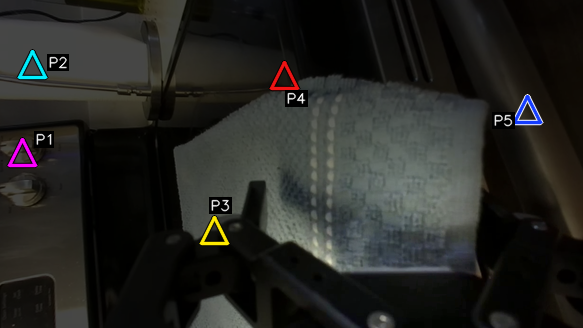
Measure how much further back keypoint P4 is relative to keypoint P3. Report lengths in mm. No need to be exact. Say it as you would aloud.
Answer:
seventy-five millimetres
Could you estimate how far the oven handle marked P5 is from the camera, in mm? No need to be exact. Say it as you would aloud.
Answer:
one hundred fifty-four millimetres
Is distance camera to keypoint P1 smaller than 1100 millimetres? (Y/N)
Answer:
Y
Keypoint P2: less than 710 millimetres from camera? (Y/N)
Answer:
Y
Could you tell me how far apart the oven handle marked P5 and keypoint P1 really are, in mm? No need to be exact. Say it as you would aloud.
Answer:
six hundred seventy-six millimetres
